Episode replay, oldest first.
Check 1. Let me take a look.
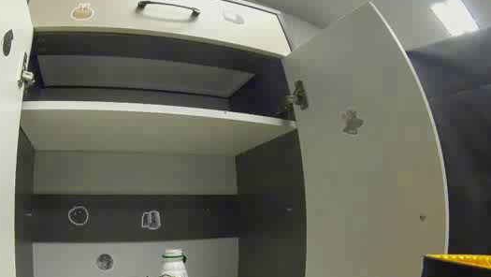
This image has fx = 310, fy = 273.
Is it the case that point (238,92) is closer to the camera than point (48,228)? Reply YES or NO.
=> NO
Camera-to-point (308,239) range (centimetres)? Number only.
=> 50.5
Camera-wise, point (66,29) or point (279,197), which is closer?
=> point (66,29)
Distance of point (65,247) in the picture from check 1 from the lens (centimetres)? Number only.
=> 50.9
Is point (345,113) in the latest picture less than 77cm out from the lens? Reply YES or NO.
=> YES
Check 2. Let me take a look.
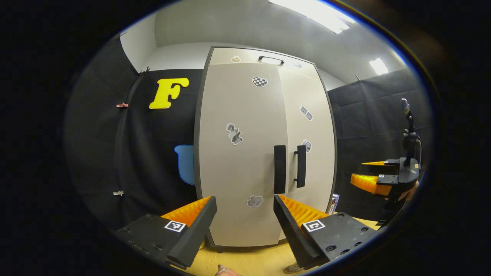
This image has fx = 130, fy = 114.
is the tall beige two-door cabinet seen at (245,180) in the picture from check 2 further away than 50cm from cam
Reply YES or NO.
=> NO
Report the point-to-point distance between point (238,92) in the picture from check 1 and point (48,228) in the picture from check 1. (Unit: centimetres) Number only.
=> 60.0
